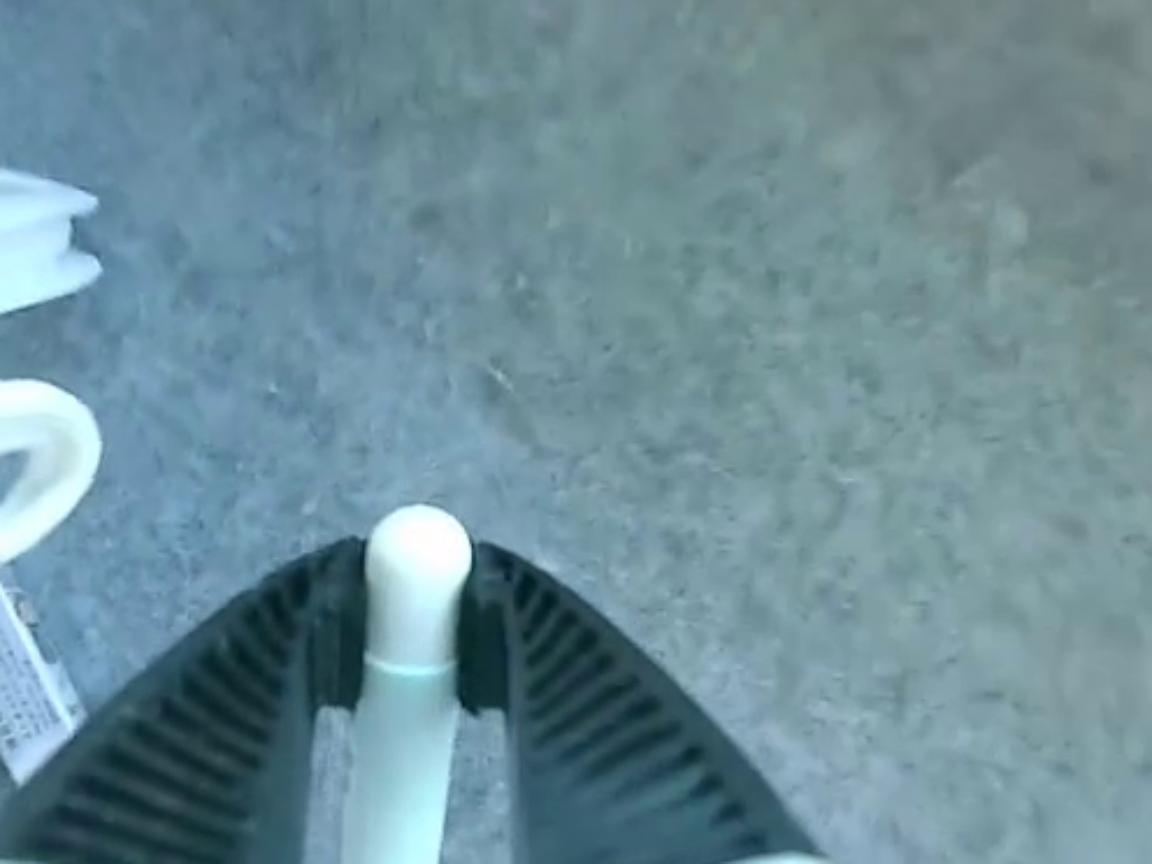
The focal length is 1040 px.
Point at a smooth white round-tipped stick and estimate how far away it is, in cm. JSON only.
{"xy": [419, 551], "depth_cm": 12.1}
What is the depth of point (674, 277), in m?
0.272
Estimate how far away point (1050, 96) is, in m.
0.290
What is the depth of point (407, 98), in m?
0.274
